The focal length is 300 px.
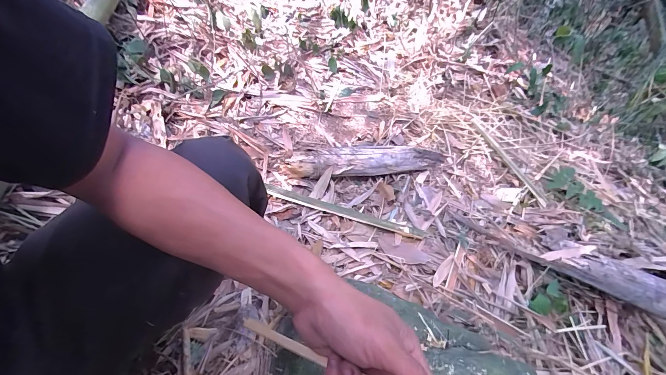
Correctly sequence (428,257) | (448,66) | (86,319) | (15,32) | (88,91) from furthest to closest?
(448,66) > (428,257) > (86,319) > (88,91) > (15,32)

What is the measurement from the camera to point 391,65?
1383 millimetres

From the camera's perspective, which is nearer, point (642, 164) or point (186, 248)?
point (186, 248)

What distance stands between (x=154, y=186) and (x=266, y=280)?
5.28 inches

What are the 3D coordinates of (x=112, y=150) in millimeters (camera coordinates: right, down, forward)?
(-203, -34, 277)

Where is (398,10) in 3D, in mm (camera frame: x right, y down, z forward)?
(328, -885, 1505)

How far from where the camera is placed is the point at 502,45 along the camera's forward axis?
1449 millimetres

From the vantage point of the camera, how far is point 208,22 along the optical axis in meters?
1.290

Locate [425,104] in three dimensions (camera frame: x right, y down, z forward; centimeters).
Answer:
(38.9, -34.9, 127.0)

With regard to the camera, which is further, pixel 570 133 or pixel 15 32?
pixel 570 133

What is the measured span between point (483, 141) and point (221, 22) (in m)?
1.196

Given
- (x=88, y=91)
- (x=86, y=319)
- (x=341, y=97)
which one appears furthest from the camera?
(x=341, y=97)

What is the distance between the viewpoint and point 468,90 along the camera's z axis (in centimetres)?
133.5

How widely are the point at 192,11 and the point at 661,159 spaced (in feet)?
6.958

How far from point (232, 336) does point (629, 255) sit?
1.123 m

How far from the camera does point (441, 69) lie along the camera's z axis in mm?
1341

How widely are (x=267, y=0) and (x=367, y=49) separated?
623 mm

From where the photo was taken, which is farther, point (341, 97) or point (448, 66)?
point (448, 66)

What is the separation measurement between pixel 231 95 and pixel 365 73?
0.590 meters

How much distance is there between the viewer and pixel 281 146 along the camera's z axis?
103.8cm

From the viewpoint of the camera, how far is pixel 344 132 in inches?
44.23

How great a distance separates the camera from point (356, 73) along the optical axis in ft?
4.395

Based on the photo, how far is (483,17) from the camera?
4.732 ft
